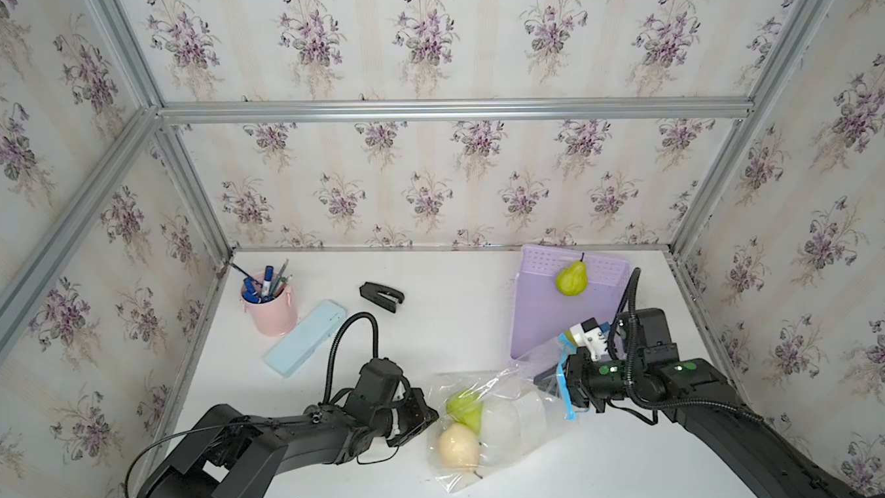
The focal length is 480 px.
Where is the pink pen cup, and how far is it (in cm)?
(278, 316), 102.8 cm
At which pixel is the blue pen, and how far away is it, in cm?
(269, 270), 101.7 cm
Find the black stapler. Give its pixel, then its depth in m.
(372, 292), 1.117 m
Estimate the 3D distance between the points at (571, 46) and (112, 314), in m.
0.979
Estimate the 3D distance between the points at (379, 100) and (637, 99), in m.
0.530
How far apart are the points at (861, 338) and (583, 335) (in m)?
0.442
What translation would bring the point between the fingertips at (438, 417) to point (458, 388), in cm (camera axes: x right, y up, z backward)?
3.7, 5.4, 0.3
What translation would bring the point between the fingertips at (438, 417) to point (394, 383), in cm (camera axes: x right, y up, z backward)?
-6.9, 9.2, 15.8
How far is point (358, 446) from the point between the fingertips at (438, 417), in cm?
24.6
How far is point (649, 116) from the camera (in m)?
1.013
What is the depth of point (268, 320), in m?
1.042
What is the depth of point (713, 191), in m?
1.110
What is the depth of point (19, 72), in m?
0.666
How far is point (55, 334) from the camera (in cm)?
73.1
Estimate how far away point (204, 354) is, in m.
1.031
